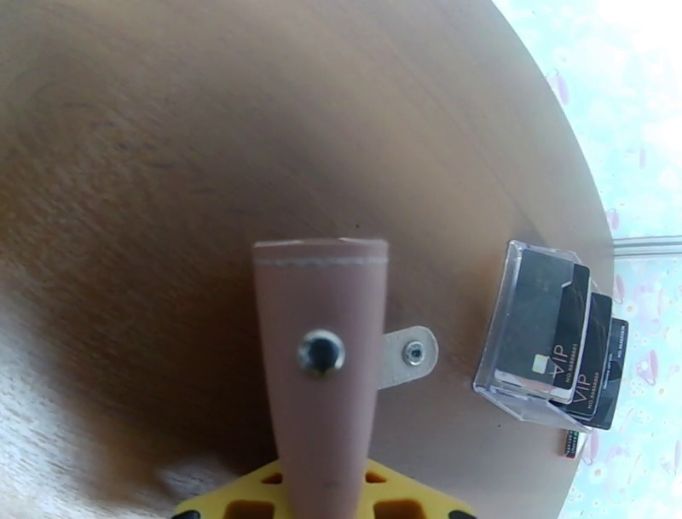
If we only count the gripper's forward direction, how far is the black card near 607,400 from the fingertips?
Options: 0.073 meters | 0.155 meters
0.073 meters

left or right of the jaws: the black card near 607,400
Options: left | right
right

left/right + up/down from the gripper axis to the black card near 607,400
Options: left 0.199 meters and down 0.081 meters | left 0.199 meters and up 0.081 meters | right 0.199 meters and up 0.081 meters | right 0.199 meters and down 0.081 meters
right 0.199 meters and down 0.081 meters

